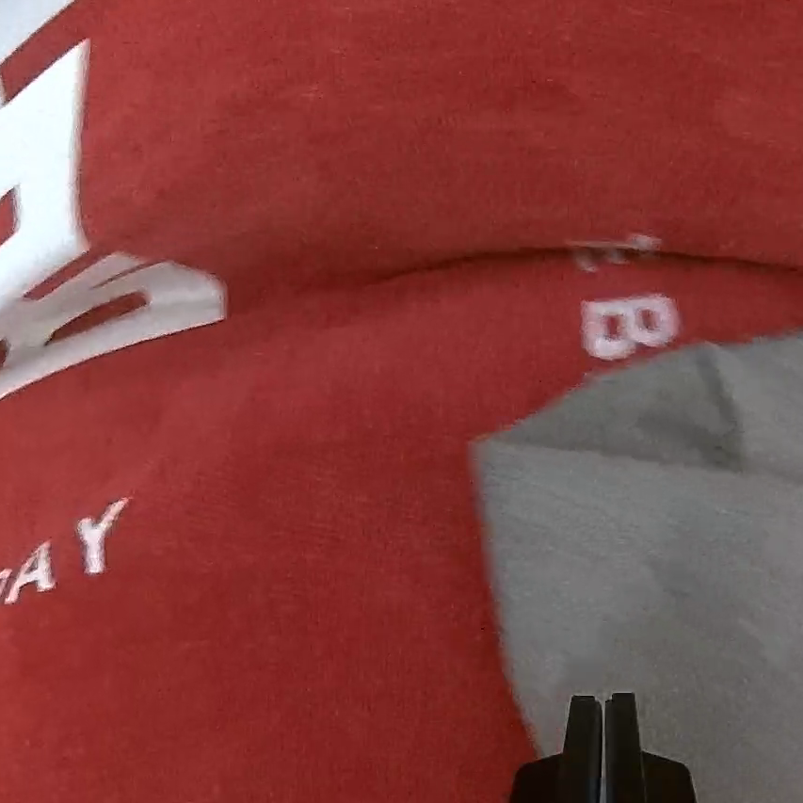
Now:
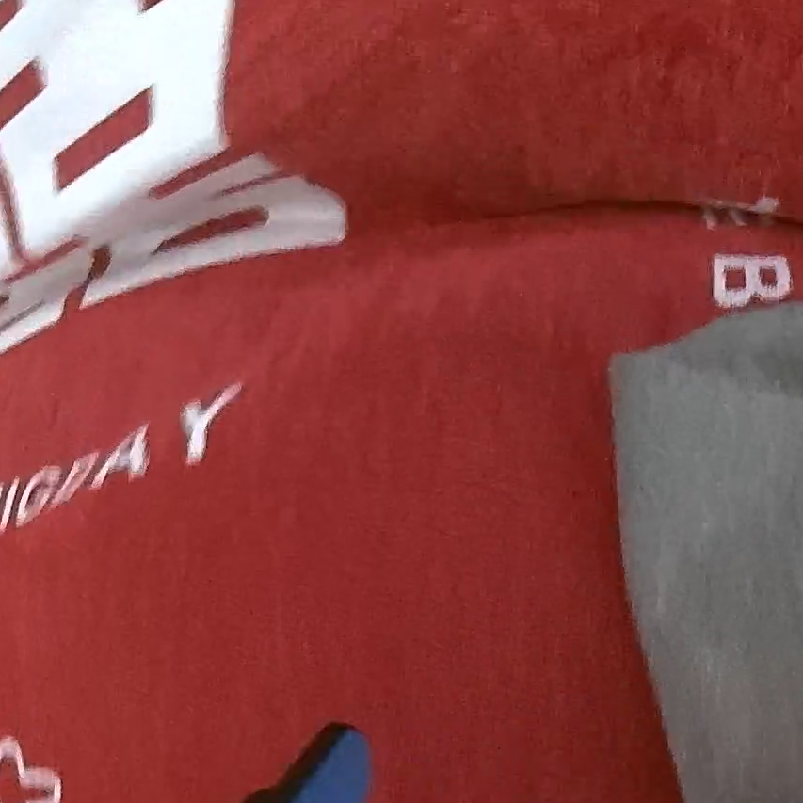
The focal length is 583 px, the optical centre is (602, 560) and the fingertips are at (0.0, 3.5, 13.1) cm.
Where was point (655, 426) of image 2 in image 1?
[522, 512]
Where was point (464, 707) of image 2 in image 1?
out of view
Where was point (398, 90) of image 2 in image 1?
[242, 172]
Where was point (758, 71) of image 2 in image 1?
[615, 107]
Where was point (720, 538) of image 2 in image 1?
[604, 621]
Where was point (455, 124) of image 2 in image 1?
[304, 198]
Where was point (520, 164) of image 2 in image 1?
[375, 231]
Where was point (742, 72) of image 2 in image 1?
[597, 111]
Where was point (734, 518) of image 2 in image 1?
[617, 599]
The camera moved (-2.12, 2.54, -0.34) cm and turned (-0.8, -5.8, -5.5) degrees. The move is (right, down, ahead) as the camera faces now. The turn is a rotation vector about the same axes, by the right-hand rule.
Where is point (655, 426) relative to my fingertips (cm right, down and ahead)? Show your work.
Same point in image 1: (522, 512)
Lens distortion: small
With the camera's turn undone = (522, 512) rotated by (0.8, 5.8, 5.5) degrees = (587, 500)
Shift in y = 500 - 426 = 74 px
Pixels from centre = 500 - 560 = -60 px
Depth = (focal length × move down - pixels from centre × move ahead) / shift = (583 × 2.54 - (-60) × (-0.34)) / 74 = (1480.82 - 20.4) / 74 = 1460.42 / 74 = 19.7 cm
Right of the camera = (x - centre x) × depth / focal length = (655 - 602) × 19.7 / 583 = 1.8 cm
Down from the camera = (y - centre y) × depth / focal length = (426 - 560) × 19.7 / 583 = -4.5 cm
From the fingertips = (right, down, depth) - fingertips = (1.8, -4.5, 19.7) - (0.0, 3.5, 13.1) = (1.8, -8.0, 6.6) cm
Between the fingers? no
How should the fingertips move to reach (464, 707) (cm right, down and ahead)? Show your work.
Same point in image 1: out of view, so can't triangulate
Estimated depth ≈ 18.2 cm
Right of the camera ≈ -4.5 cm
Down from the camera ≈ 4.8 cm
From the fingertips = (right, down, depth) - fingertips = (-4.5, 4.8, 18.2) - (0.0, 3.5, 13.1) = (-4.5, 1.3, 5.1) cm
Between the fingers? no
